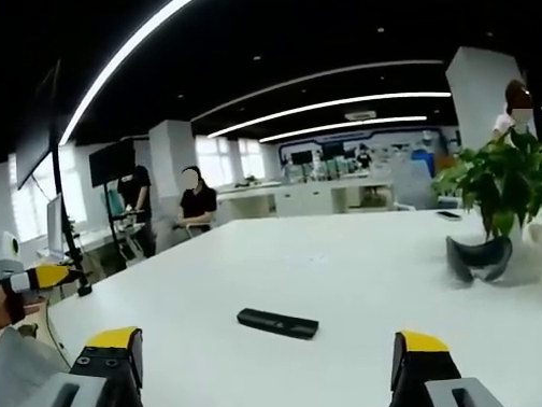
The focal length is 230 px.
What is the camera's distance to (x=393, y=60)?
7.584 feet

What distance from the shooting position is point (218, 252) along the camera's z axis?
0.81 m

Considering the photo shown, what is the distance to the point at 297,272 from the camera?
55.3 centimetres

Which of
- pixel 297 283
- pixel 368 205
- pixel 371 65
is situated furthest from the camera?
pixel 368 205

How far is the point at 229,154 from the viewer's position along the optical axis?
4882 mm

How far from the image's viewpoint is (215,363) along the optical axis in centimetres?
27.0

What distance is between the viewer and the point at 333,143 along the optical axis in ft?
15.58

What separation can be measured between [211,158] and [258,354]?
460.4 cm

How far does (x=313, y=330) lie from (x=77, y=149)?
159.56 inches

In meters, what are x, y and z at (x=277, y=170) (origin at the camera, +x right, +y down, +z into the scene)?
(0.157, -0.732, 5.032)

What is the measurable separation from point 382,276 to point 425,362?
44.8 cm

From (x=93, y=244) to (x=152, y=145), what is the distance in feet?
7.62

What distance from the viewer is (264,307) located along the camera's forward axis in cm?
41.8

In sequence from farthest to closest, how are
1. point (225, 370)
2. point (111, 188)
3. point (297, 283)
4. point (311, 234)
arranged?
point (111, 188) > point (311, 234) > point (297, 283) > point (225, 370)

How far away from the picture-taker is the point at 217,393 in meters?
0.21

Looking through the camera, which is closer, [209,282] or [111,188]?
[209,282]

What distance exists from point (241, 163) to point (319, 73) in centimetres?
268.8

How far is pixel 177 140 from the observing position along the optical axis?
11.110 ft

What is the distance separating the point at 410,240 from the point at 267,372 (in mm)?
583

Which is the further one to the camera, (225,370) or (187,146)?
(187,146)

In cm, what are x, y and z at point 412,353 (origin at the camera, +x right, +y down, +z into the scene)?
(6.2, 6.3, 6.7)

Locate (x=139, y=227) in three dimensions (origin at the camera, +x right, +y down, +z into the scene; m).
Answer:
(-1.296, 0.219, 1.958)

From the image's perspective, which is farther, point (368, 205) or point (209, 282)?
point (368, 205)
